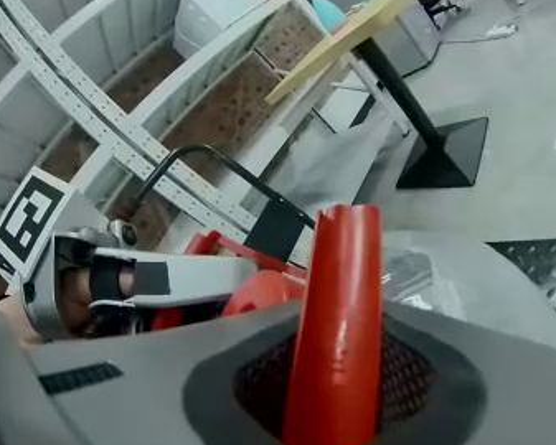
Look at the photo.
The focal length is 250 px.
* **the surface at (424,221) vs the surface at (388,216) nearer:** surface at (424,221)
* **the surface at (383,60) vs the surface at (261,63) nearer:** surface at (383,60)
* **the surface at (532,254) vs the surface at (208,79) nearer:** surface at (532,254)
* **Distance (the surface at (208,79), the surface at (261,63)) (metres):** 0.50
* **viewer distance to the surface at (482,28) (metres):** 1.13
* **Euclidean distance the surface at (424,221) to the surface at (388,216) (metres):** 0.21
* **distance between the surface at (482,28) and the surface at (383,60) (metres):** 1.59
